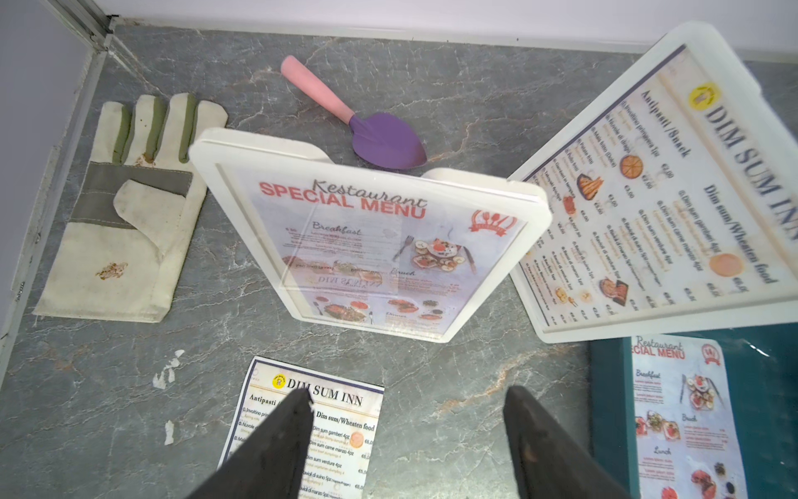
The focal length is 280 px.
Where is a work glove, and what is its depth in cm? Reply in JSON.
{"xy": [114, 272], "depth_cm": 30.4}
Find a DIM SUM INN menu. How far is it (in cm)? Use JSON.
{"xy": [669, 240], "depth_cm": 19.3}
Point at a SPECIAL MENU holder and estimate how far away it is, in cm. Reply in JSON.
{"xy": [380, 252], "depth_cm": 17.2}
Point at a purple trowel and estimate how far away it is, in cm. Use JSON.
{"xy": [386, 142], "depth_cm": 36.1}
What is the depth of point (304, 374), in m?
0.292
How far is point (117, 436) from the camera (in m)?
0.269
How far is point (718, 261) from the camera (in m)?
0.176
